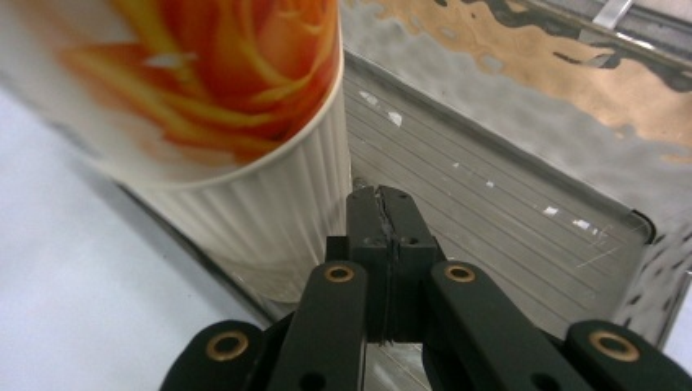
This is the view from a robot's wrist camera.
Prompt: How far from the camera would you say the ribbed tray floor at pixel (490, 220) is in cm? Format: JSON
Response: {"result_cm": 18}

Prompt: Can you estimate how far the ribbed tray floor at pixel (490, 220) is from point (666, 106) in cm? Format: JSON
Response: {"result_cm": 8}

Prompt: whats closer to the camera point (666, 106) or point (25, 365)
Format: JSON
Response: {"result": "point (666, 106)"}

